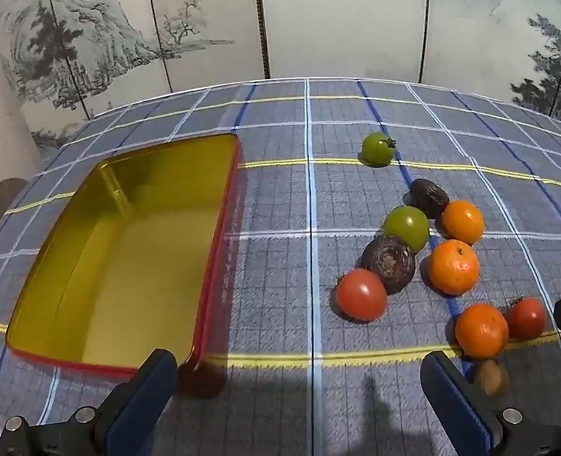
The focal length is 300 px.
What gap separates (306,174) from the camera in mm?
308

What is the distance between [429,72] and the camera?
778mm

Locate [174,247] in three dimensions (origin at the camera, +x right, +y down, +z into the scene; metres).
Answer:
(-0.095, 0.015, 0.250)

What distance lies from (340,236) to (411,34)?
85.0 cm

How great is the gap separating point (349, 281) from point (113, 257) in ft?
0.708

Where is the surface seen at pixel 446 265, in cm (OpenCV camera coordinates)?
(11.4, 2.3, 17.8)

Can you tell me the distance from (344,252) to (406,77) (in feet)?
2.835

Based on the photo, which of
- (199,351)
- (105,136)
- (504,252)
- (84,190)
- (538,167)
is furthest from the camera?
(105,136)

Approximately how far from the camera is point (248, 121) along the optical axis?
422mm

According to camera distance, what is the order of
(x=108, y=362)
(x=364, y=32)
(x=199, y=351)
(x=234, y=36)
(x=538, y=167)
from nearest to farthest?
(x=199, y=351), (x=108, y=362), (x=538, y=167), (x=364, y=32), (x=234, y=36)

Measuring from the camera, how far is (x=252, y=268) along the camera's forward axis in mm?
226

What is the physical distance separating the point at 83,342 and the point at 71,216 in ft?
0.422

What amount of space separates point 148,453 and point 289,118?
42.9 cm

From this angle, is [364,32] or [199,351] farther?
[364,32]

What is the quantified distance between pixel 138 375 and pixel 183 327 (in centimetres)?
12.1

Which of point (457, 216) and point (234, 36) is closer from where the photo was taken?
point (457, 216)

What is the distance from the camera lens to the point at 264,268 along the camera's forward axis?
0.225 meters

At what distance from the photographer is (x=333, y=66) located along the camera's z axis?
83.2cm

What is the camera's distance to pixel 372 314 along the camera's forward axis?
17.1cm

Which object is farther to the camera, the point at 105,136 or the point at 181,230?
the point at 105,136

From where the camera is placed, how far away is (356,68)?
825 millimetres

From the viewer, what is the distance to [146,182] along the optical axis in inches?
12.66

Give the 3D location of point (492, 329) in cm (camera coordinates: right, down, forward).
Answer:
(12.8, 5.7, 13.6)
